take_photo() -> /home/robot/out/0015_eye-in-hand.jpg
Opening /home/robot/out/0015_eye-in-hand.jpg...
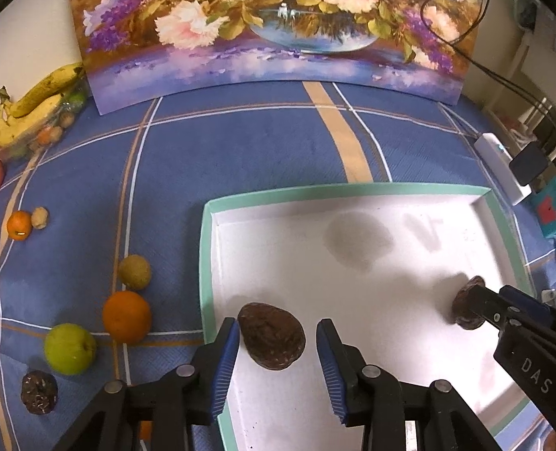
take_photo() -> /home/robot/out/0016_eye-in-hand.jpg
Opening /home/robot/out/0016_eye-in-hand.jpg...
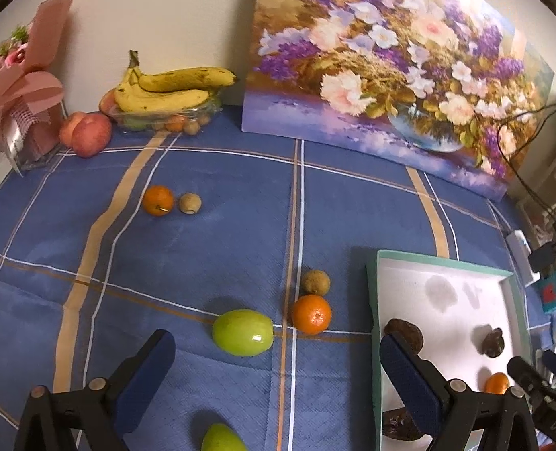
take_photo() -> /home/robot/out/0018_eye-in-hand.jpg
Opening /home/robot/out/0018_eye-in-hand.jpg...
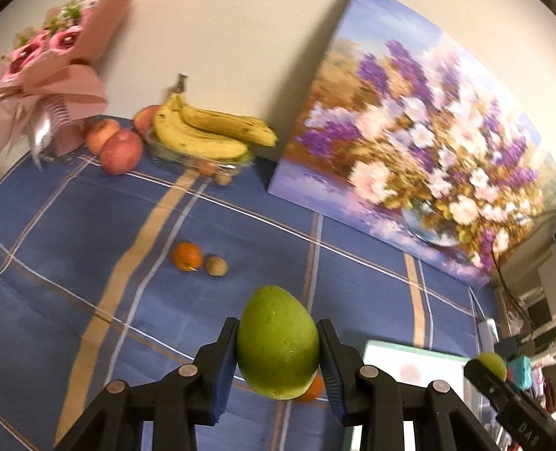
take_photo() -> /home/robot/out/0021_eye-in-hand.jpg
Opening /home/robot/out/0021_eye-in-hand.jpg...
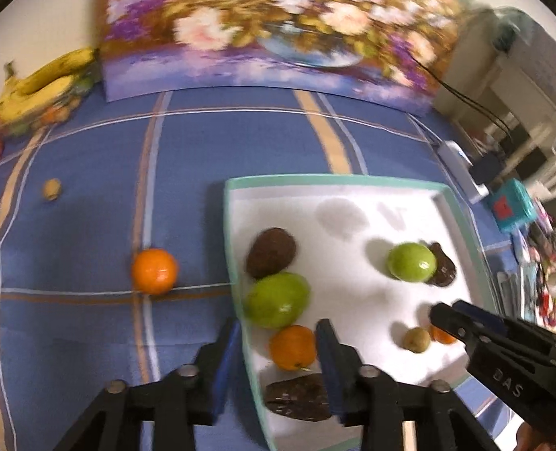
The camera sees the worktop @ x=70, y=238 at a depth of 176 mm.
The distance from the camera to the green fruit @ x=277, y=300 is 158 mm.
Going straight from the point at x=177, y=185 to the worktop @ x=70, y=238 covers 122 mm.
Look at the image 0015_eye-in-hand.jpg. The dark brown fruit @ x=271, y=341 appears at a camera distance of 115 mm.
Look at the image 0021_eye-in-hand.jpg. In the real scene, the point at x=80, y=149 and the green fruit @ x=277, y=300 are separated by 297 mm, point to point.
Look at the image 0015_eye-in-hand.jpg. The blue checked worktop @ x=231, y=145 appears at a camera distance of 223 mm.
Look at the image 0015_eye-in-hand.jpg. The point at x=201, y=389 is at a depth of 61 mm.
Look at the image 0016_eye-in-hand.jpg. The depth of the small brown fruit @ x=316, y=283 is 221 mm.
